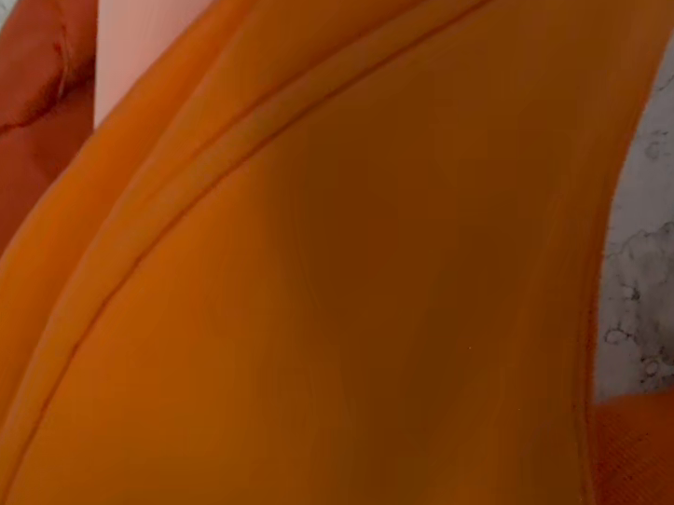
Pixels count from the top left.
Distance from point (645, 243) to point (500, 14) (centimetres)?
approx. 15.6 cm

Point (635, 224) — depth (centimetres)?
approx. 24.8 cm

Kindly provide the distance between point (186, 45) and point (249, 189). (in centimetres)
approx. 2.4 cm

From this vantage point, how far off is point (249, 189) (centimetres)?
approx. 9.4 cm

Point (189, 180) is it farther from camera than point (656, 270)? Answer yes or no.
no

Which is farther away in this picture, point (645, 243) or point (500, 14)?
point (645, 243)

Please report the distance between the lens and point (186, 45). (in centimetres)
approx. 9.7 cm

